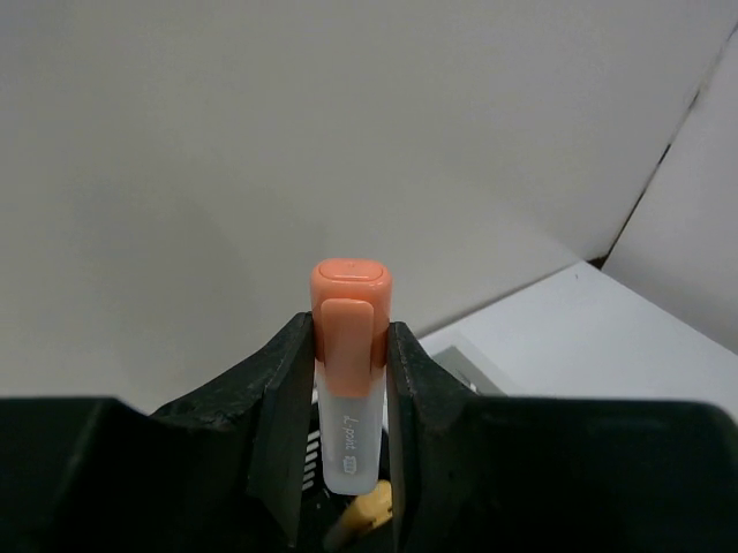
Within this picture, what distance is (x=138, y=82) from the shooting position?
0.202 metres

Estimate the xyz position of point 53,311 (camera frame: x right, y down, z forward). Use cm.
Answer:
(-17.0, 1.7, 24.1)

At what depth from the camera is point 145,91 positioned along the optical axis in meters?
0.206

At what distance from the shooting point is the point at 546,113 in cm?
42.1

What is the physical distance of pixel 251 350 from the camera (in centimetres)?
36.4

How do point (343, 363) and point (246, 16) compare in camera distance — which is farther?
point (246, 16)

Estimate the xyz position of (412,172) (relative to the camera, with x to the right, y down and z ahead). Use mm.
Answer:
(34, -85, 355)

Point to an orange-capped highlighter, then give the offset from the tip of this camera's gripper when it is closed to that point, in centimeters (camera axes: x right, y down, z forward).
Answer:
(349, 346), offset (0.0, 0.4, -0.9)

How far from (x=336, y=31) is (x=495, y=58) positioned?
146 mm

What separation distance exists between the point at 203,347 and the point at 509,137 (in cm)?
31.5

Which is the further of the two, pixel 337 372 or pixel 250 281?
pixel 250 281

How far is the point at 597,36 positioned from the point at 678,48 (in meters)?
0.185

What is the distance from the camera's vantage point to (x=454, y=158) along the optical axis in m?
0.377

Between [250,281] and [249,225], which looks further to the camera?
[250,281]

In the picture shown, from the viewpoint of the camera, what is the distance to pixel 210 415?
7.1 cm

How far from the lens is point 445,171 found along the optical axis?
14.96 inches

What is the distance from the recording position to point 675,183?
659 millimetres

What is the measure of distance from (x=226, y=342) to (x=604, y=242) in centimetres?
64.8
